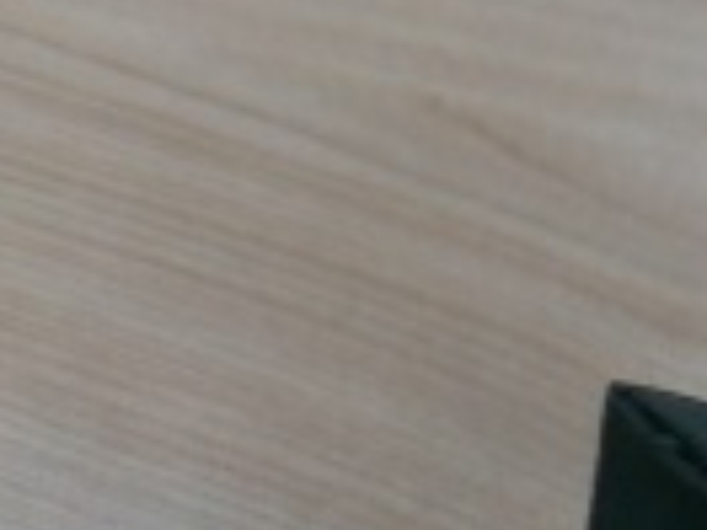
point <581, 72> observed depth = 212 millimetres
point <334, 382> depth from viewpoint = 168 millimetres
direct distance point <222, 489>–point <125, 473> = 13 millimetres
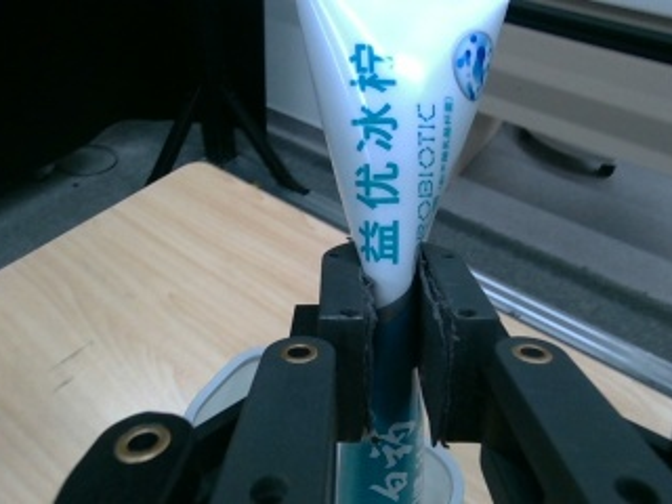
the tub at pixel <219, 383> observed depth = 272 millimetres
point <393, 59> depth from viewpoint = 77 millimetres
direct distance point <477, 471>–point <267, 156> = 1311 millimetres
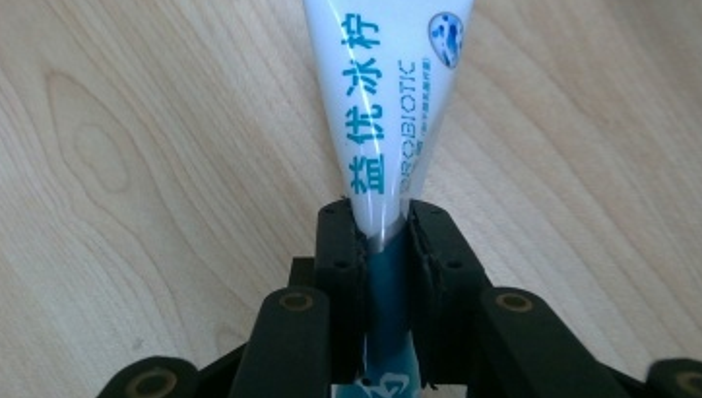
point <231, 230> observed depth = 129 millimetres
the tube at pixel <388, 101> depth from viewpoint = 84 millimetres
direct distance point <84, 336>–the tube at pixel <388, 101> = 118 millimetres
